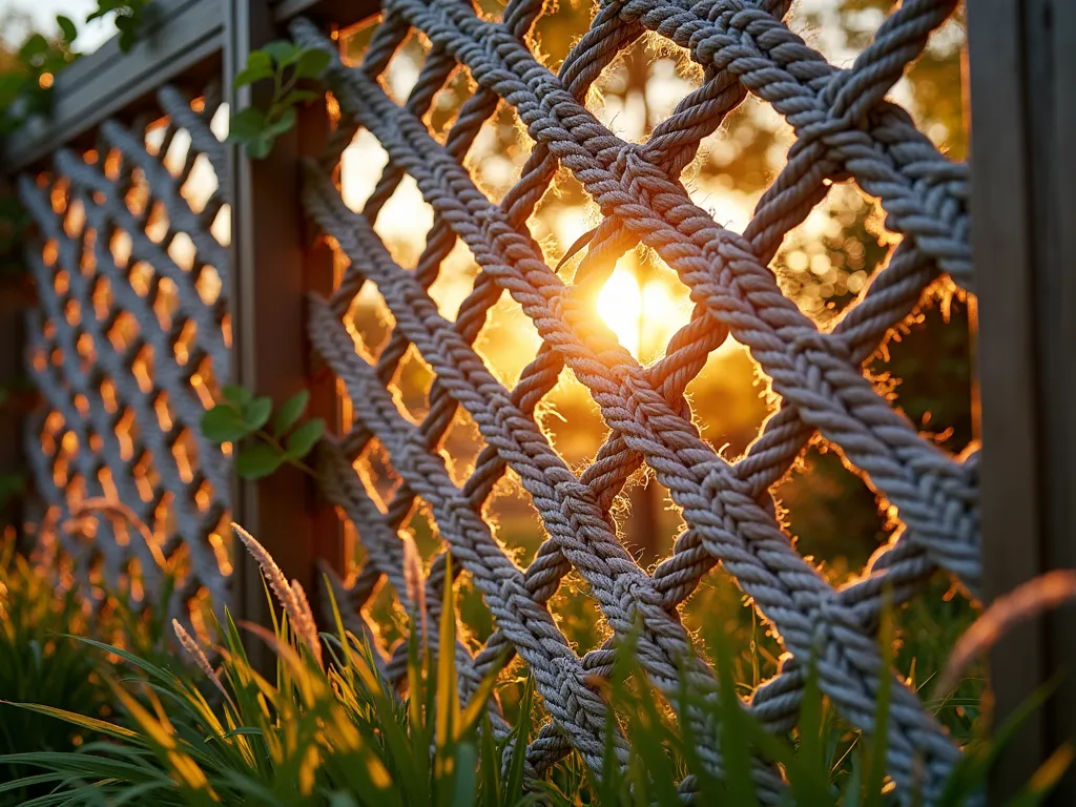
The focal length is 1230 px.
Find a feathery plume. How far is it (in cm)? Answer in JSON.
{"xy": [282, 591], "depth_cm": 113.1}
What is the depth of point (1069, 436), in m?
0.986
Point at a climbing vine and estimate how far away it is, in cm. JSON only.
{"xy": [263, 431], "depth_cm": 155.2}
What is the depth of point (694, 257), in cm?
116.5
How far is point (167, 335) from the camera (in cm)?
189.6
